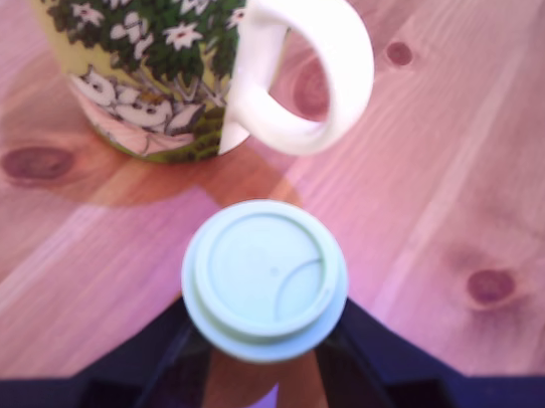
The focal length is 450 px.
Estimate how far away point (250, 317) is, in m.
0.088
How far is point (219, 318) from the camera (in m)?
0.086
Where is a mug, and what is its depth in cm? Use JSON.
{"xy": [168, 34], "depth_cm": 10.1}
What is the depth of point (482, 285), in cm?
14.4
